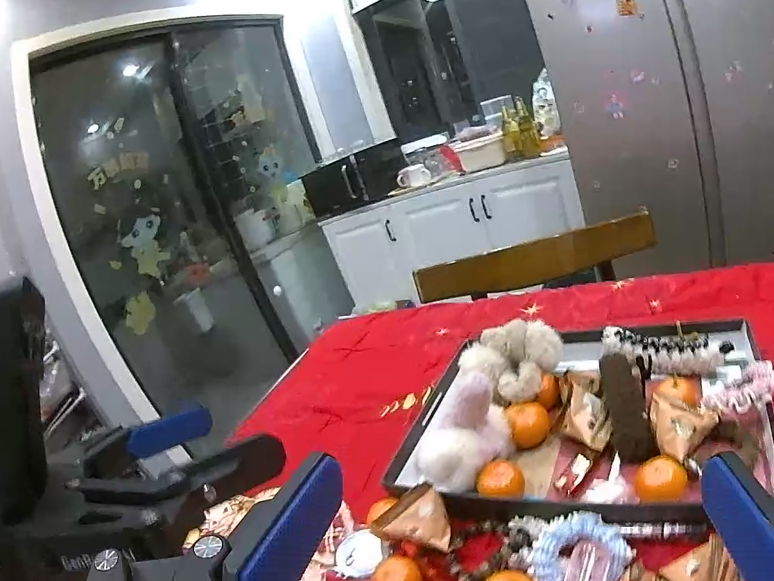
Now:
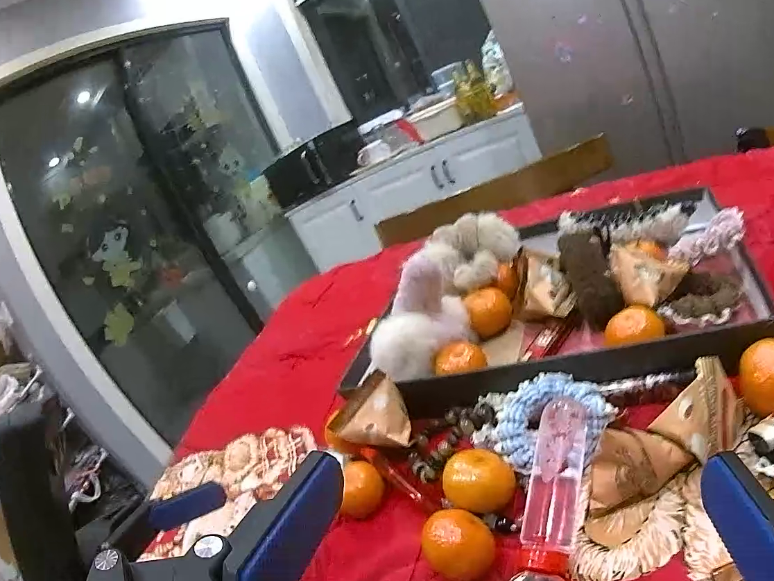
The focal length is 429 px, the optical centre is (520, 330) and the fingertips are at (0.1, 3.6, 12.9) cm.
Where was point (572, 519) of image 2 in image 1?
out of view
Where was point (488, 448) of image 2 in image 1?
[522, 571]
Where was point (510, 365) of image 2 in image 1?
[547, 499]
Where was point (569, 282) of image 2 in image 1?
[606, 409]
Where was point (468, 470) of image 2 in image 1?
out of view
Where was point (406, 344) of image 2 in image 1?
[452, 460]
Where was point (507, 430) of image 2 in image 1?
[540, 559]
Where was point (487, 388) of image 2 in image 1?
[524, 511]
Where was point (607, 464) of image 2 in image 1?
out of view
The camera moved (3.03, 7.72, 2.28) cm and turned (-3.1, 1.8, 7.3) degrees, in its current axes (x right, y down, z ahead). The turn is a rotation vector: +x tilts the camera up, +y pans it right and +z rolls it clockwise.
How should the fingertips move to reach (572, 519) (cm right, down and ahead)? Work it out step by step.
Match in image 1: out of view, so can't triangulate
Depth ≈ 19.1 cm
Right of the camera ≈ 2.5 cm
Down from the camera ≈ 9.1 cm
Offset = (right, down, depth) - fingertips = (2.5, 9.1, 19.1) - (0.1, 3.6, 12.9) = (2.4, 5.5, 6.2) cm
If I closed now, would that point be between the fingertips? no
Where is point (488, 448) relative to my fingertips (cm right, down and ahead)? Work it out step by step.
Match in image 1: (522, 571)
Lens distortion: too large to triangulate
Depth ≈ 25.0 cm
Right of the camera ≈ -1.9 cm
Down from the camera ≈ 7.1 cm
Offset = (right, down, depth) - fingertips = (-1.9, 7.1, 25.0) - (0.1, 3.6, 12.9) = (-2.0, 3.5, 12.1) cm
If I closed now, would that point be between the fingertips? no
